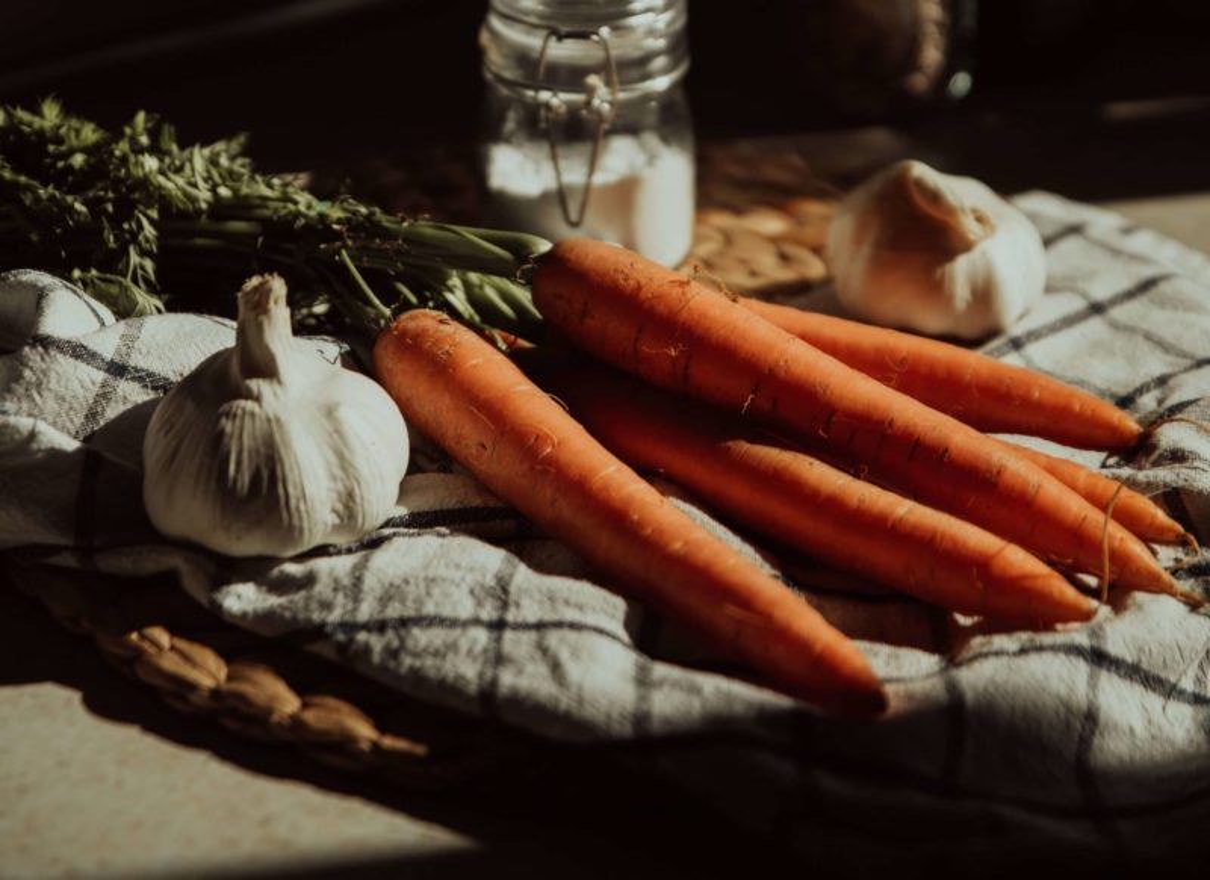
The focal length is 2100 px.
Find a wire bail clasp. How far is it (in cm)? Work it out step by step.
Pixel: (589, 109)
Endpoints: (572, 226), (581, 30)
Span in the image = √((581 − 572)² + (226 − 30)²) = 196 px
True span ≈ 5.3 cm
Depth = focal length × true span ÷ span in the image = 2100 × 5.3 ÷ 196 = 56.8 cm
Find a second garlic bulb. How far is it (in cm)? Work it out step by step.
Pixel: (935, 254)
Endpoints: (831, 229), (1044, 281)
Span in the image = √((1044 − 831)² + (281 − 229)²) = 219 px
True span ≈ 6.0 cm
Depth = focal length × true span ÷ span in the image = 2100 × 6.0 ÷ 219 = 57.5 cm
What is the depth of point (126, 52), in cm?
74.3
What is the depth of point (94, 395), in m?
0.495
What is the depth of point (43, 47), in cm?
72.0
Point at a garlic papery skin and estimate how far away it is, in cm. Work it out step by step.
Pixel: (273, 442)
Endpoints: (145, 463), (403, 421)
Span in the image = √((403 − 145)² + (463 − 421)²) = 261 px
True span ≈ 5.7 cm
Depth = focal length × true span ÷ span in the image = 2100 × 5.7 ÷ 261 = 45.9 cm
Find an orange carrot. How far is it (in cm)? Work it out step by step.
Pixel: (823, 402)
Endpoints: (537, 266), (1172, 584)
Span in the image = √((1172 − 537)² + (584 − 266)²) = 710 px
True span ≈ 17.4 cm
Depth = focal length × true span ÷ span in the image = 2100 × 17.4 ÷ 710 = 51.5 cm
